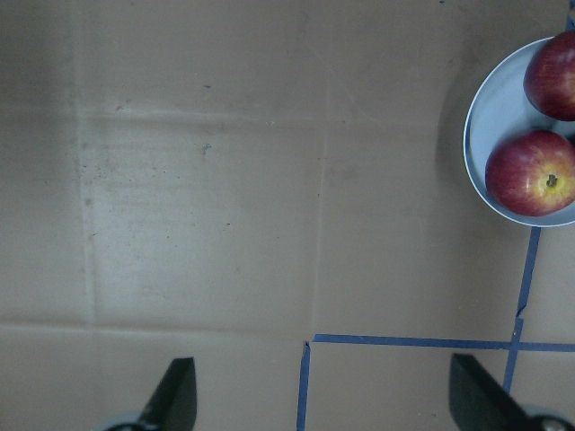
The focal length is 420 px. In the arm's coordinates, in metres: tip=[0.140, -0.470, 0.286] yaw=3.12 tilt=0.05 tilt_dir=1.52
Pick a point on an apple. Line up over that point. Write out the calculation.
Apple: pixel (530, 171)
Where the gripper would land: (303, 229)
Error right in the image ≈ 0.196 m
Error up in the image ≈ 0.060 m
Image right, in the arm's axes = (cos(yaw), sin(yaw)) = (cos(3.12), sin(3.12)) = (-1.000, 0.022)
Image up, in the arm's axes = (-sin(yaw), cos(yaw)) = (-0.022, -1.000)
Move = error right × image right + error up × image up = 0.196 × (-1.000, 0.022) + 0.060 × (-0.022, -1.000) = (-0.197, -0.056) m
Goal = tip + move = (0.140, -0.470) + (-0.197, -0.056) = (-0.057, -0.526) m
Length of the move = √((-0.197)² + (-0.056)²) = 0.205 m
Lined up to begin with (within 0.02 m)? 0.205 ≥ 0.02, so no
